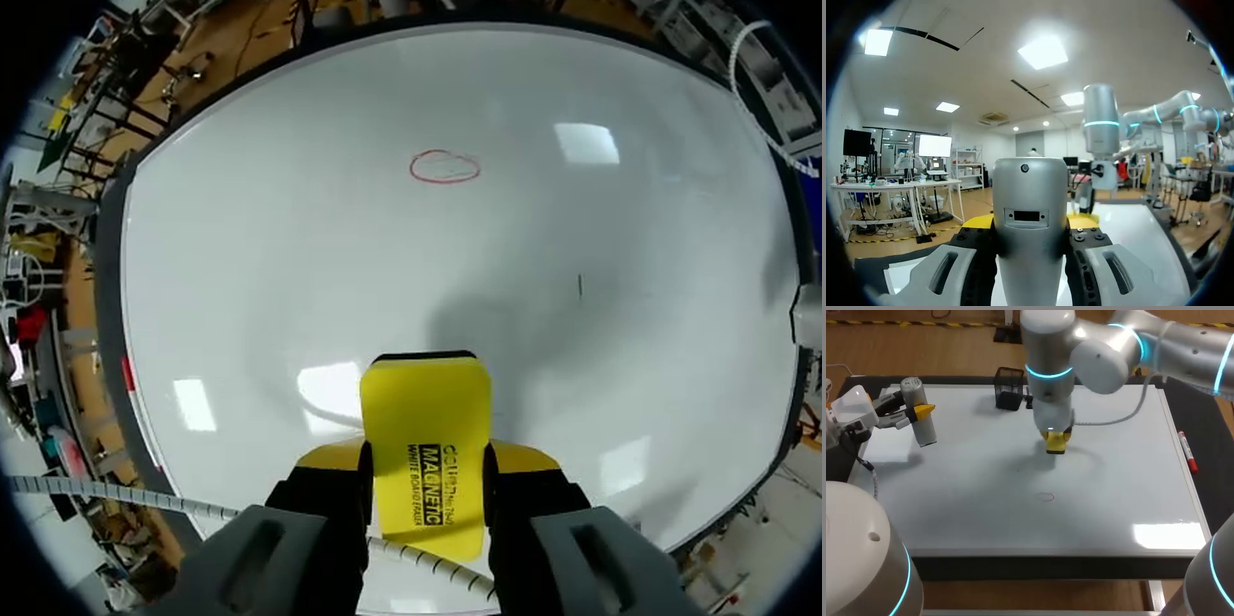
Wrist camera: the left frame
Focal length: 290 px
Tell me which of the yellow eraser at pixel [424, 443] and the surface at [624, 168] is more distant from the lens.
When the yellow eraser at pixel [424, 443] and the surface at [624, 168] are compared by camera distance, the farther is the surface at [624, 168].
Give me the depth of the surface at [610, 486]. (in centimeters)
The surface at [610, 486] sits 15 cm from the camera.
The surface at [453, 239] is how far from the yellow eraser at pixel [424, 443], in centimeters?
Taking depth into account, the yellow eraser at pixel [424, 443] and the surface at [453, 239] are 12 cm apart.
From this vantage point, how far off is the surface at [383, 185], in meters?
From the viewpoint of this photo, the surface at [383, 185] is 0.17 m away.
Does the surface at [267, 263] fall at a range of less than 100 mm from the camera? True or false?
false
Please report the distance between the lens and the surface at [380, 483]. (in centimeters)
In camera coordinates, the surface at [380, 483] has a depth of 9 cm.
